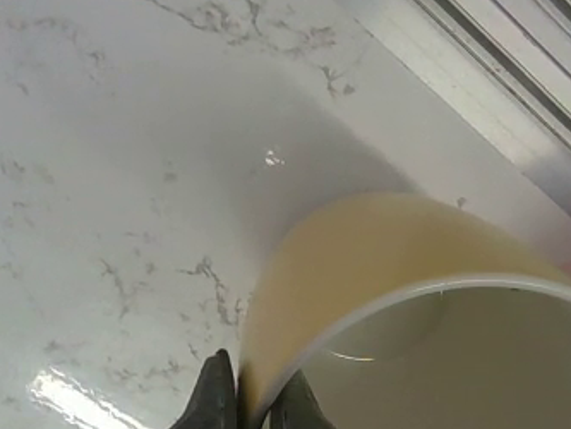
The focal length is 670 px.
Input: From the viewpoint of this shot, is the surface at (91, 69) under 47 centimetres away? True or false?
Output: true
Input: How far are the surface at (314, 189) and the surface at (467, 194) from each other in cm?
Output: about 5.0 centimetres
Input: What's the depth to the surface at (59, 320) in cm?
Output: about 20.9 centimetres
Input: Could you work out the distance between the surface at (91, 69) and the surface at (402, 376) in cm?
Output: about 12.8 centimetres
Input: How much distance separates the camera from the surface at (467, 194) in cm?
Output: about 22.0 centimetres
Input: Work out how far the surface at (314, 189) is from the camera's viewpoint. (in cm)
Output: about 21.2 centimetres
